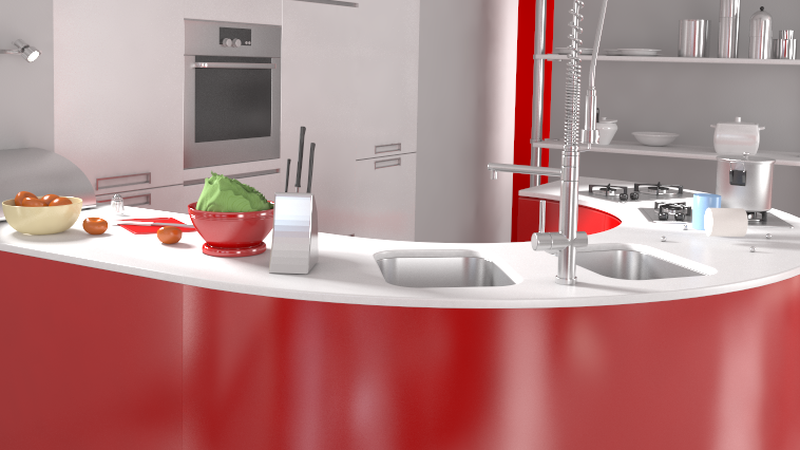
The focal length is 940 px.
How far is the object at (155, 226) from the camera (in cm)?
268.5
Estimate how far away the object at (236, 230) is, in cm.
236.8
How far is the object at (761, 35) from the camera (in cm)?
488.7
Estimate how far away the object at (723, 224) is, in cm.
266.4
